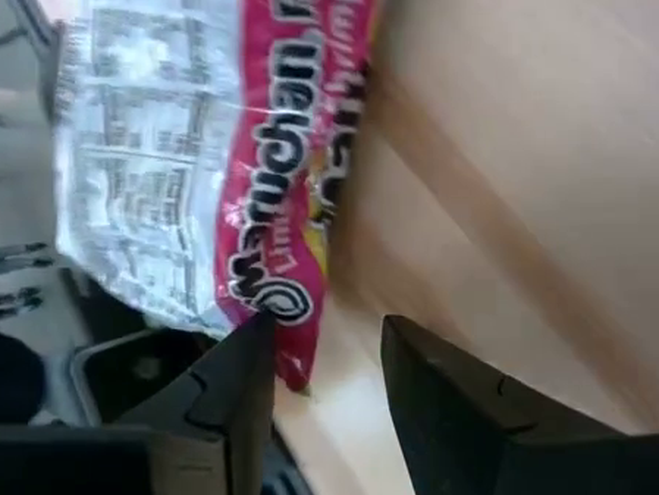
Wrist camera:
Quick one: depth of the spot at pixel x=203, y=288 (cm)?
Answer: approx. 10.5 cm
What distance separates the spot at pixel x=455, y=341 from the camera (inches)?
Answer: approx. 4.3 in
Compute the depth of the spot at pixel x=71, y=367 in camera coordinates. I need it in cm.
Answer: approx. 14.1 cm
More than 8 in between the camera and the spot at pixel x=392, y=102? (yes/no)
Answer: no
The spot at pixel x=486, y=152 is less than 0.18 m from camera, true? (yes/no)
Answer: yes
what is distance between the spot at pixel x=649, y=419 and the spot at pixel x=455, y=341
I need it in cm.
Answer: approx. 3.7 cm
